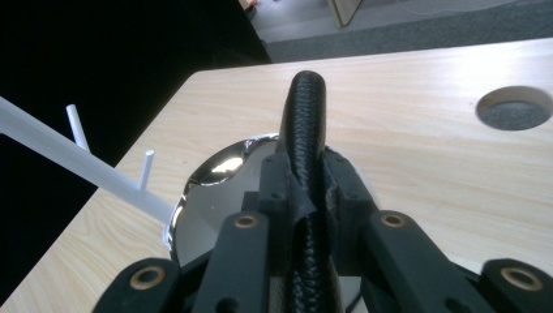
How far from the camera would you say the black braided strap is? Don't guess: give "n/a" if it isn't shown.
12.8 centimetres.
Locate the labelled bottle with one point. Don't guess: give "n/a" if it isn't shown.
n/a
